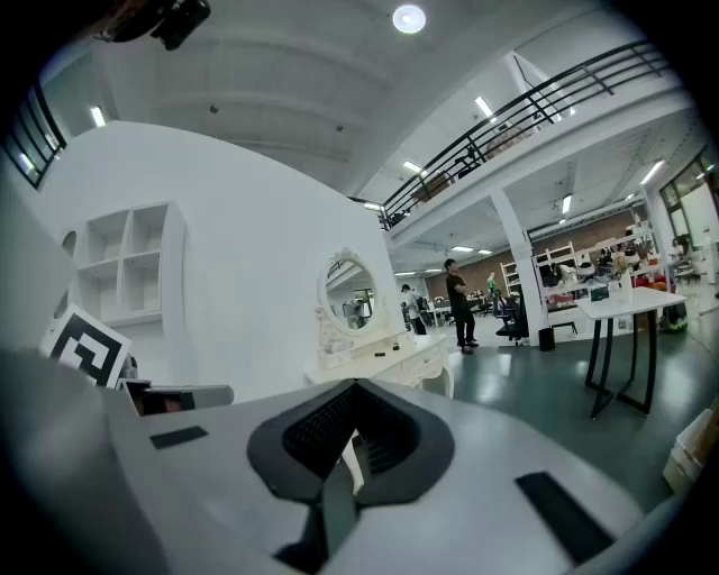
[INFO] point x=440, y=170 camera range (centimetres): 286.9
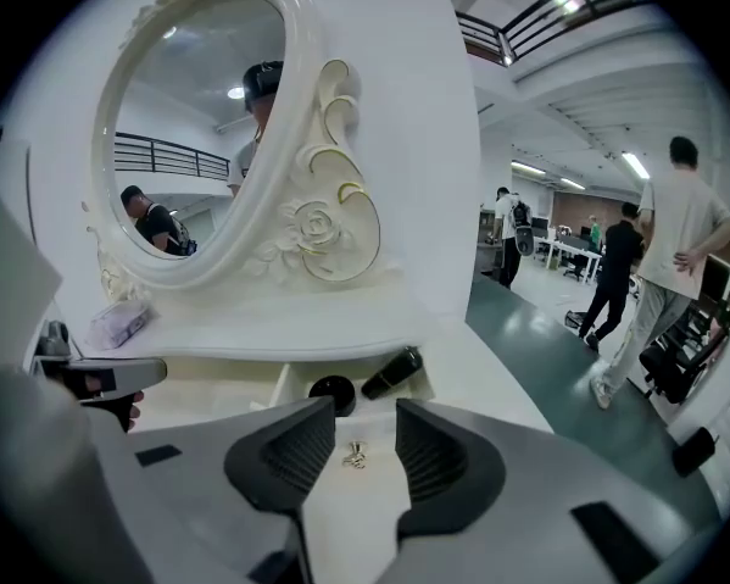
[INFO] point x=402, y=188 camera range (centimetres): 23.9
